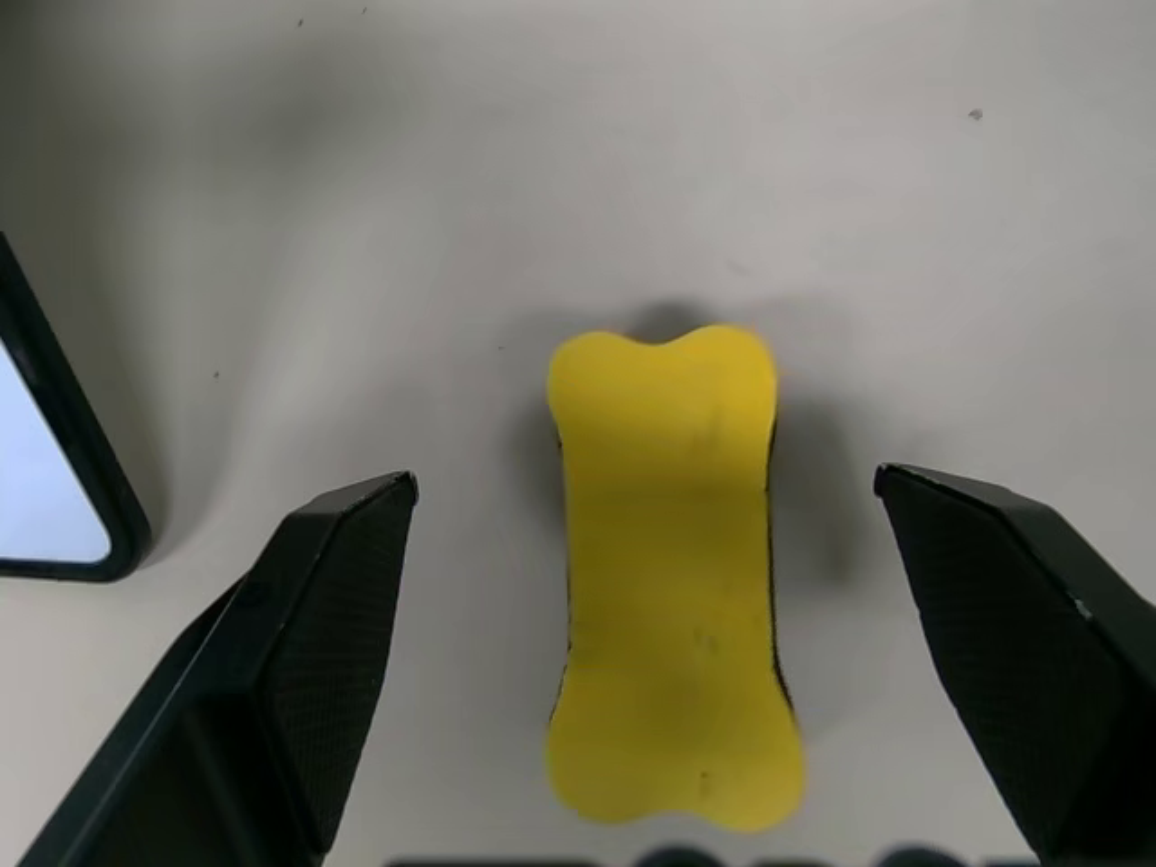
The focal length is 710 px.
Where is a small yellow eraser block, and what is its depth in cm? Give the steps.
Position in the image: (672, 717)
Endpoints: (676, 340), (676, 810)
Apparent span = 810 − 340 = 470 px
Actual span ≈ 6.7 cm
Depth = focal length × actual span / apparent span = 710 × 6.7 / 470 = 10.1 cm
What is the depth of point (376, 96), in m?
0.122
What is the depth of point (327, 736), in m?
0.070
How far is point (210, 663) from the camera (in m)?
0.060
